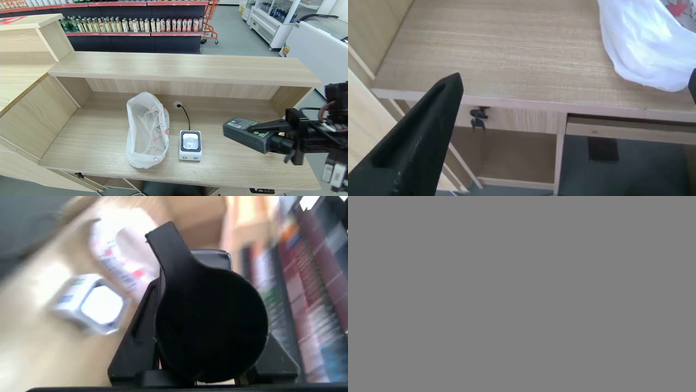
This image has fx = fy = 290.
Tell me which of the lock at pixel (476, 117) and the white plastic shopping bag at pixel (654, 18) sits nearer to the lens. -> the white plastic shopping bag
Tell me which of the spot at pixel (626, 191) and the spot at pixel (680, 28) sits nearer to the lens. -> the spot at pixel (680, 28)
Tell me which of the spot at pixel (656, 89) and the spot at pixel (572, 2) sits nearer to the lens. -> the spot at pixel (656, 89)
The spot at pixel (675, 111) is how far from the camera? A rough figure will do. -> 44cm
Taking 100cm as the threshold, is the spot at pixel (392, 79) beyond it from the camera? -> no
